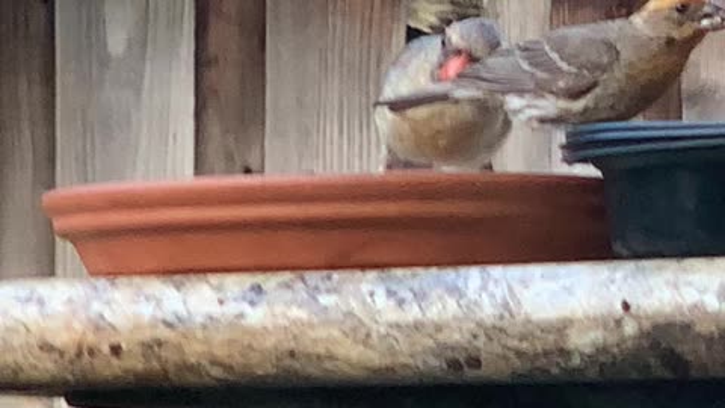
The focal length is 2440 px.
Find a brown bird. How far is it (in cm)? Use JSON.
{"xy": [447, 118], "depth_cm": 105.7}
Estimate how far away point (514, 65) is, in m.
1.030
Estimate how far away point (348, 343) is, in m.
0.858
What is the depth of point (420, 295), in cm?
85.8
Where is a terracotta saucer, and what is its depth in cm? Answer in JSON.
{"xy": [330, 222], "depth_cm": 89.2}
